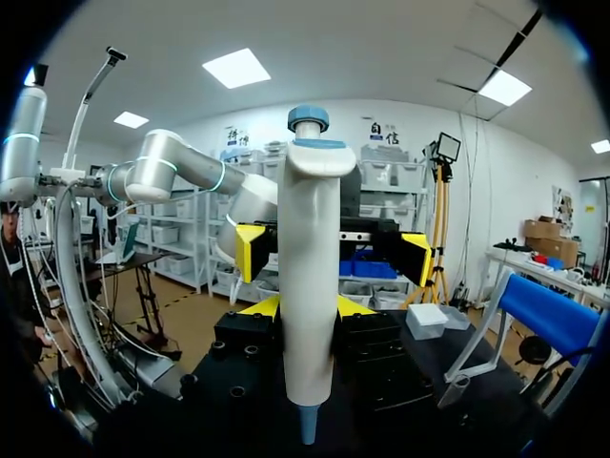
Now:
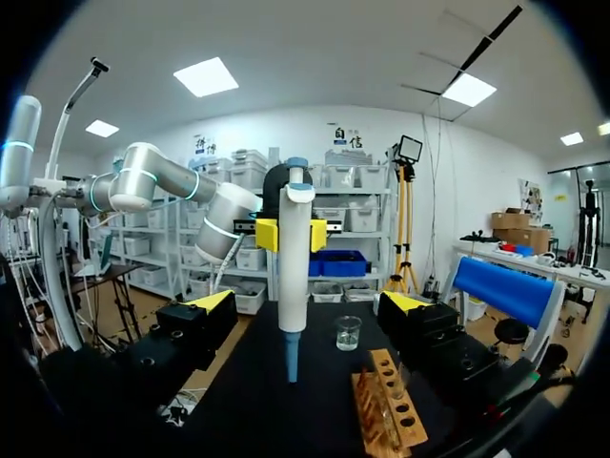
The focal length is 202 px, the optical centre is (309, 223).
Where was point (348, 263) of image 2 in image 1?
[379, 264]
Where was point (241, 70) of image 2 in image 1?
[272, 62]
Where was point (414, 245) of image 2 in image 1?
[447, 249]
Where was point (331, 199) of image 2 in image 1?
[366, 196]
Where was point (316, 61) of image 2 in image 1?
[350, 53]
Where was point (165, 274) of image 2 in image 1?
[191, 263]
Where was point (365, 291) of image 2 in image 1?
[394, 294]
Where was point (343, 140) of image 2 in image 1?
[379, 136]
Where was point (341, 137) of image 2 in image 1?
[377, 133]
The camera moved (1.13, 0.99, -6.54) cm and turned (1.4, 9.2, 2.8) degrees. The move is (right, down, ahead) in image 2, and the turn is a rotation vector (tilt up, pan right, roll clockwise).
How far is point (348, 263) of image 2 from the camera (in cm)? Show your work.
Same point in image 1: (379, 264)
Lens distortion: small
Corrected for the turn = (379, 264) rotated by (-1.4, -9.2, -2.8) degrees = (346, 265)
Disparity in x = 346 - 348 = -2 px, too small to triangulate
Estimated depth: about 181.1 cm
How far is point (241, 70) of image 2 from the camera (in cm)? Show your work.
Same point in image 1: (272, 62)
Lens distortion: too large to triangulate
Estimated depth: about 158.2 cm
